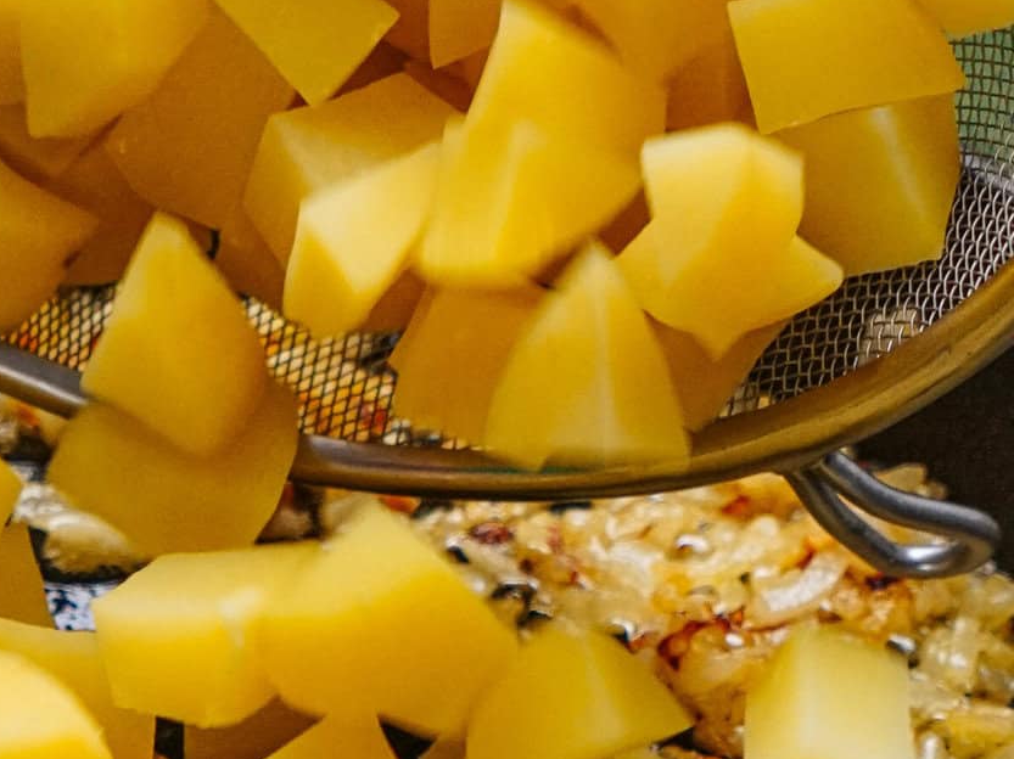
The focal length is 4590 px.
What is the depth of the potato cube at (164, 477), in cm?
48.7
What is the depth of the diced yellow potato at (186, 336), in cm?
47.1
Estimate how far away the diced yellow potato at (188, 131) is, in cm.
47.5
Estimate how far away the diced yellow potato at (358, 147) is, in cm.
46.4
